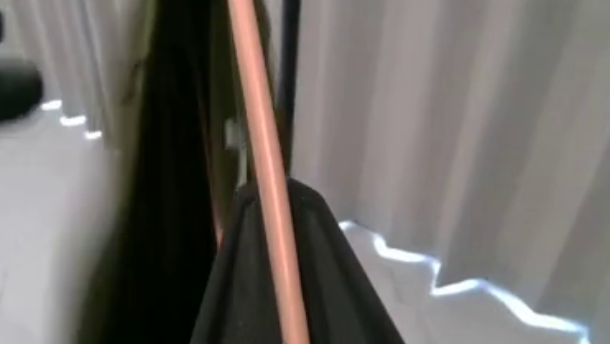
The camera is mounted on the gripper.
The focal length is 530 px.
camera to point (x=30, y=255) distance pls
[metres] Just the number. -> 1.562
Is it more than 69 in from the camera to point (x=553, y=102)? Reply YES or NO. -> NO
